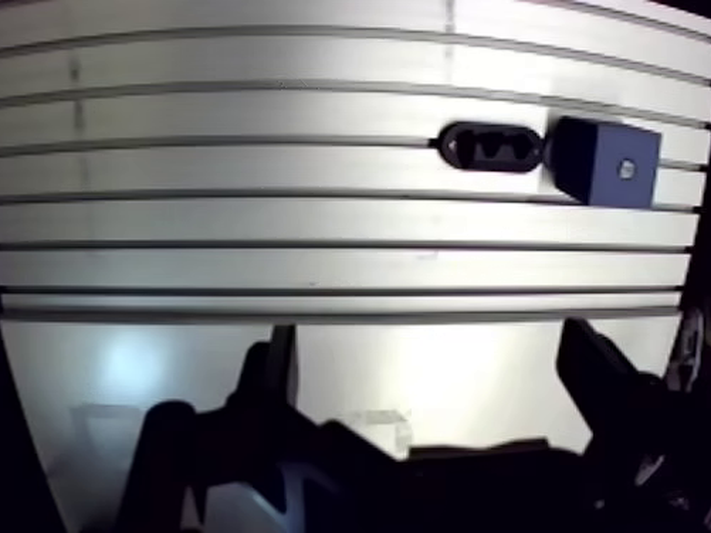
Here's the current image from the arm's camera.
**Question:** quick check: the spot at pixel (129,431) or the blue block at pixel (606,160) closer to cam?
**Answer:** the blue block at pixel (606,160)

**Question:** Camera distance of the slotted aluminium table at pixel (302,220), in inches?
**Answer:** about 20.0 in

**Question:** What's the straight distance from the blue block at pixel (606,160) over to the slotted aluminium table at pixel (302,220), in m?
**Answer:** about 0.286 m

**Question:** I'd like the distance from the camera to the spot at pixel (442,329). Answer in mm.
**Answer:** about 555 mm

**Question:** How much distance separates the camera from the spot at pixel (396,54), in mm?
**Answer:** about 461 mm

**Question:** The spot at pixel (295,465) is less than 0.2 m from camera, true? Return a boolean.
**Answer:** true

